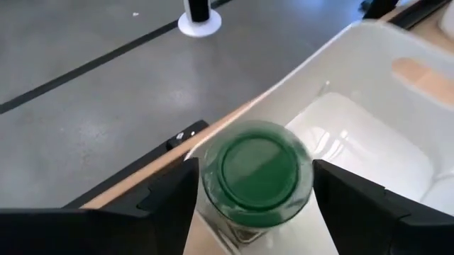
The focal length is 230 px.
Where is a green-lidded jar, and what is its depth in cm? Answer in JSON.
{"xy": [257, 173], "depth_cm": 8.9}
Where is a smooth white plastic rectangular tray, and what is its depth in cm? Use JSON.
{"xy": [374, 126], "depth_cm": 21.8}
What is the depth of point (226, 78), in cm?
129.9
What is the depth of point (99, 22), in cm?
156.7
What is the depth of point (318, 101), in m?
0.231
